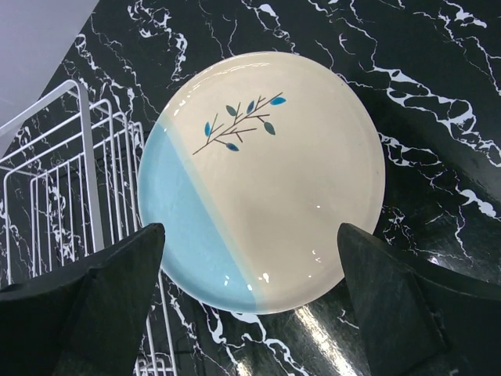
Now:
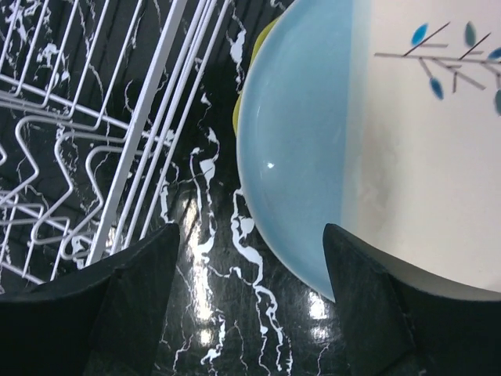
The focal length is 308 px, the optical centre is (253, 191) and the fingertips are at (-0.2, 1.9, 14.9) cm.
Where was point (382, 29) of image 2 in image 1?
[189, 139]
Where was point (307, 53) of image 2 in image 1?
[164, 176]
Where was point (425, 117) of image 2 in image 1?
[238, 164]
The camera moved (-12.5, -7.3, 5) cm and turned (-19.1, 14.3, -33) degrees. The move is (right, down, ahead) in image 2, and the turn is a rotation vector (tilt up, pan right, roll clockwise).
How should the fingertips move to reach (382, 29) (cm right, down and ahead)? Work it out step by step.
In image 1: (189, 139)
Lens distortion: small
With the camera's turn undone = (189, 139) rotated by (19.1, -14.3, 33) degrees = (173, -41)
Shift in x = 173 - 382 = -209 px
Pixels from centre = 173 - 253 = -80 px
Depth = (focal length * move right - pixels from centre * move ahead) / shift = (308 * (-12.5) - (-80) * 5) / (-209) = (-3850 - (-400)) / (-209) = -3450 / (-209) = 16.5 cm
Right of the camera ~ 7.0 cm
Down from the camera ~ -8.8 cm
From the fingertips = (right, down, depth) - fingertips = (7.0, -8.8, 16.5) - (-0.2, 1.9, 14.9) = (7.2, -10.7, 1.6) cm
Between the fingers? no
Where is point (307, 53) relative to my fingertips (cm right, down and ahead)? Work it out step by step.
In image 1: (164, 176)
Lens distortion: small
With the camera's turn undone = (164, 176) rotated by (19.1, -14.3, 33) degrees = (123, -19)
Shift in x = 123 - 307 = -184 px
Pixels from centre = 123 - 253 = -130 px
Depth = (focal length * move right - pixels from centre * move ahead) / shift = (308 * (-12.5) - (-130) * 5) / (-184) = (-3850 - (-650)) / (-184) = -3200 / (-184) = 17.4 cm
Right of the camera = (x - centre x) * depth / focal length = (307 - 253) * 17.4 / 308 = 3.1 cm
Down from the camera = (y - centre y) * depth / focal length = (53 - 191) * 17.4 / 308 = -7.8 cm
From the fingertips = (right, down, depth) - fingertips = (3.1, -7.8, 17.4) - (-0.2, 1.9, 14.9) = (3.3, -9.7, 2.5) cm
Between the fingers? no
